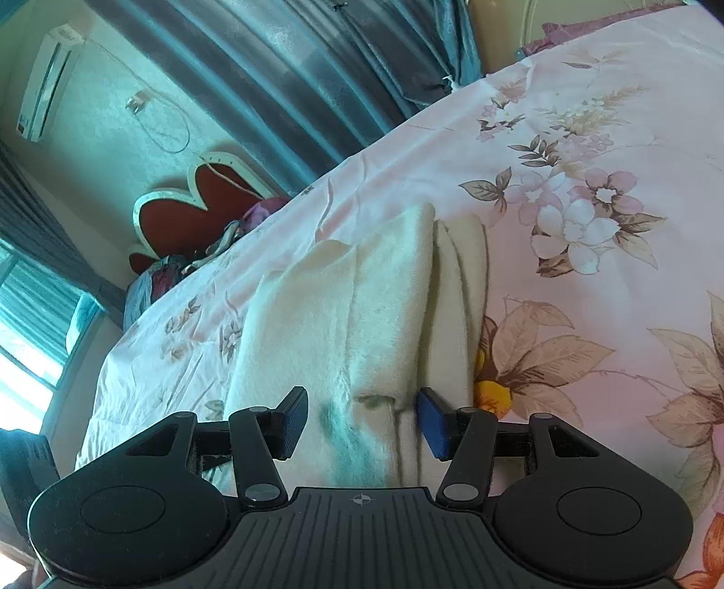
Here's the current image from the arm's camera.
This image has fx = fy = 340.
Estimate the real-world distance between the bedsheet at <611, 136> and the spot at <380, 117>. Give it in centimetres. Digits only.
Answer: 131.4
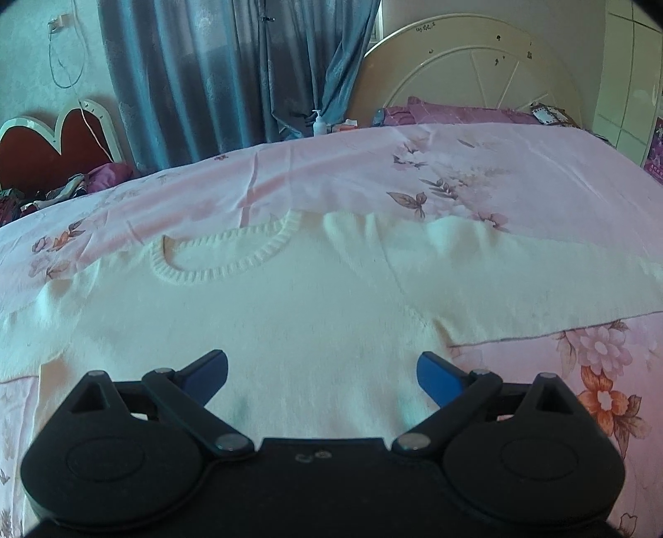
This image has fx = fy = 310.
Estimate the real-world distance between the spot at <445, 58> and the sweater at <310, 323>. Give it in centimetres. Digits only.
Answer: 168.2
